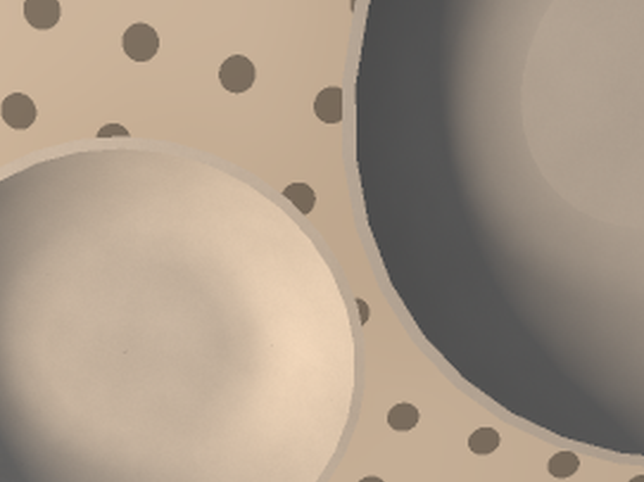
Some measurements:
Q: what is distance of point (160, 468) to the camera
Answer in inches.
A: 9.6 inches.
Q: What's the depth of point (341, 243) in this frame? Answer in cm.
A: 24.2 centimeters.
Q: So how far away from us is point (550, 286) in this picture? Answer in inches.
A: 9.5 inches.
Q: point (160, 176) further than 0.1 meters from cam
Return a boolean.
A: True
